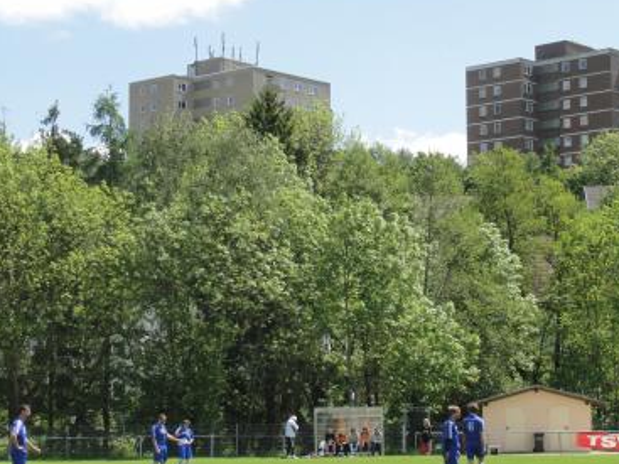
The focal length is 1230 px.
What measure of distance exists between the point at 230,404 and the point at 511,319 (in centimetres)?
1757

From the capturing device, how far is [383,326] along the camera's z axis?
66376mm

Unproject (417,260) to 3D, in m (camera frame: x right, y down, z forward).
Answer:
(6.17, 1.64, 69.98)

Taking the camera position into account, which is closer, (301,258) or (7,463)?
(7,463)

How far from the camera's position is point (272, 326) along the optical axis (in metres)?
70.0

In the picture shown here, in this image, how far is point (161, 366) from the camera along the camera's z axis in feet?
225

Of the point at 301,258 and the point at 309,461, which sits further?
the point at 301,258

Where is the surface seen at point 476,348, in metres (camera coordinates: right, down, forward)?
(9.62, 6.71, 70.38)

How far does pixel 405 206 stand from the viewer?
78058 millimetres

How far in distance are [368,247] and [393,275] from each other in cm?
210

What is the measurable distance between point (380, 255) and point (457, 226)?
11415 mm

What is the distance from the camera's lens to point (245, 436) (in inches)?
2626

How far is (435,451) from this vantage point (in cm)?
6487

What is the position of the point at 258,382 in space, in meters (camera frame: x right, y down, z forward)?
(-2.91, 8.66, 70.93)

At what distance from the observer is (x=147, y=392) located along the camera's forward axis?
68.8 metres

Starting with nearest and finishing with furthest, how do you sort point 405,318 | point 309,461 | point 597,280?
point 309,461 → point 405,318 → point 597,280

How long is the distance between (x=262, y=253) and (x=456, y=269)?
14.5 m

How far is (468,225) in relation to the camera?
76.8 meters

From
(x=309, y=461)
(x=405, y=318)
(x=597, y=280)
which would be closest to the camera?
(x=309, y=461)

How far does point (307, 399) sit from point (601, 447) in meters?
19.7

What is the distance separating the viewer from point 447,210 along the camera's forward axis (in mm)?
79431

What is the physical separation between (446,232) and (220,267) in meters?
17.1

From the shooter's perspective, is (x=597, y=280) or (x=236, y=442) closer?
(x=236, y=442)
